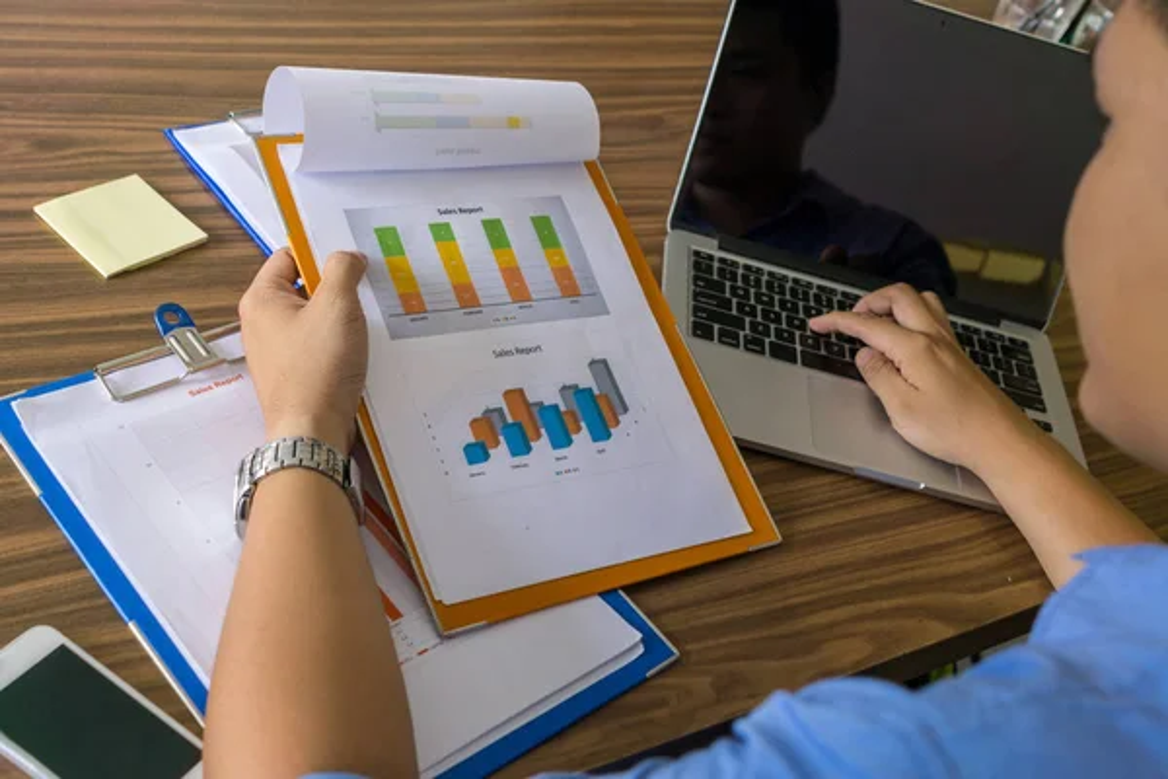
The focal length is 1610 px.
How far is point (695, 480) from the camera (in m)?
0.842
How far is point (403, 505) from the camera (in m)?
0.772
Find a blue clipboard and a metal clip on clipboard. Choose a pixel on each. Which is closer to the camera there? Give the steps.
Blue clipboard: at (215, 185), depth ≈ 92.3 cm
Metal clip on clipboard: at (174, 345), depth ≈ 81.9 cm
Compare the depths: 81.9 < 92.3
Closer: metal clip on clipboard
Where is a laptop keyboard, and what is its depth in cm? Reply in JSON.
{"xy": [799, 300], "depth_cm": 97.3}
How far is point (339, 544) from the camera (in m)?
0.726
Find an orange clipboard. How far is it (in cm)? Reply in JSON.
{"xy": [583, 579], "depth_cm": 78.3}
